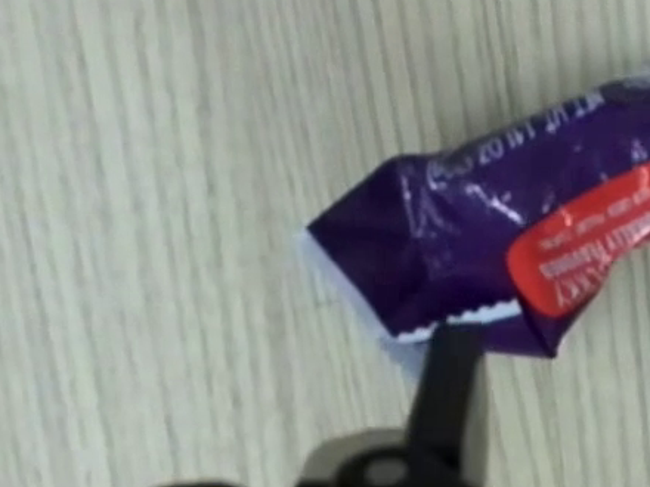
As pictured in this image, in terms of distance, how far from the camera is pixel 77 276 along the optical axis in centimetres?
23.4

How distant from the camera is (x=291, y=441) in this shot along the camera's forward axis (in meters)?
0.232

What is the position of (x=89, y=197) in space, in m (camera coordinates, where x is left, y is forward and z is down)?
(0.045, 0.230, -0.009)

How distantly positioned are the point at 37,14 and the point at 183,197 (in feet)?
0.143

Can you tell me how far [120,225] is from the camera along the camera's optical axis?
0.230 metres

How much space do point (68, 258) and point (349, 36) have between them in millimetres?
73

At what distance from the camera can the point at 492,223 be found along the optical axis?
0.181 meters

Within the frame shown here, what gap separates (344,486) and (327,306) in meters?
0.111

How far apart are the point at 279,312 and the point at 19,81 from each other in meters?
0.067

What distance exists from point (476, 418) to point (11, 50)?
134 millimetres

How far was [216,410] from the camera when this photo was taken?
0.768 feet

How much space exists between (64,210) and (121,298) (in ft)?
0.068

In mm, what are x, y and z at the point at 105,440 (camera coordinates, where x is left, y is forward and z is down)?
(44, 241, 41)

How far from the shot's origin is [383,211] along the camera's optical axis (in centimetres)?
18.8

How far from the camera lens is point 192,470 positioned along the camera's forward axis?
0.238 m

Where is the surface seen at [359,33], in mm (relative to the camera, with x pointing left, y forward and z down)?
(-7, 210, -40)

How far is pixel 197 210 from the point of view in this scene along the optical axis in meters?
0.226

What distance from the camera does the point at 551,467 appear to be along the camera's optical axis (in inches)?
8.68
